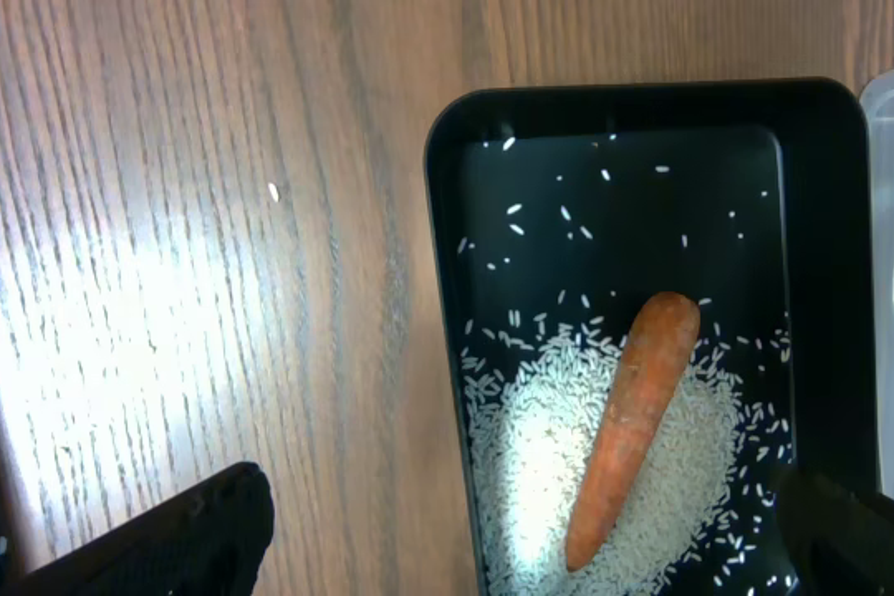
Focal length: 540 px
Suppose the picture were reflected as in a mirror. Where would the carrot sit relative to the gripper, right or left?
Left.

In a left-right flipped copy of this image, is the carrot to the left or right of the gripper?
Left.

